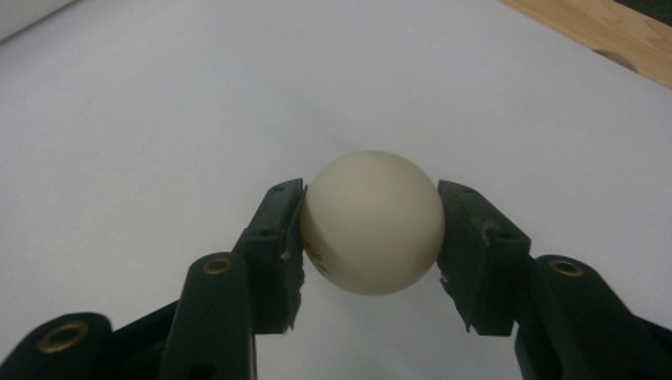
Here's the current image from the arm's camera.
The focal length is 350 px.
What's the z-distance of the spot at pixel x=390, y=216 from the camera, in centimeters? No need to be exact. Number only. 7
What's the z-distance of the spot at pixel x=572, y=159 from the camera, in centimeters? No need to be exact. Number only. 23
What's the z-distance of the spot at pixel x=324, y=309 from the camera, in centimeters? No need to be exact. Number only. 19
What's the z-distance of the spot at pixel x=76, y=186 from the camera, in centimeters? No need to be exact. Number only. 22
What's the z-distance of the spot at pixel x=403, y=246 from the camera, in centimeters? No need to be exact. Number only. 7
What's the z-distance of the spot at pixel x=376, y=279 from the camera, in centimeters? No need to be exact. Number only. 8
